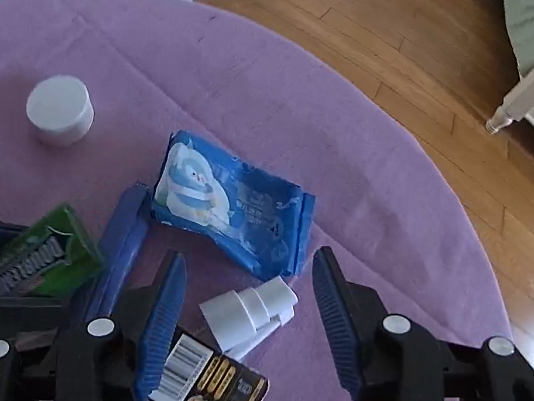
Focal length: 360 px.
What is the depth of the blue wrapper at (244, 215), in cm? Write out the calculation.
True size ≈ 7.0 cm
Edge pixels: (161, 174), (306, 246)
Size in pixels = √((306 - 161)² + (246 - 174)²) = 162 px
Depth = focal length · true size / size in pixels = 360 · 7.0 / 162 = 15.6 cm
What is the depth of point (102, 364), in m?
0.065
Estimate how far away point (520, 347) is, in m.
0.747
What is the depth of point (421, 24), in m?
1.423
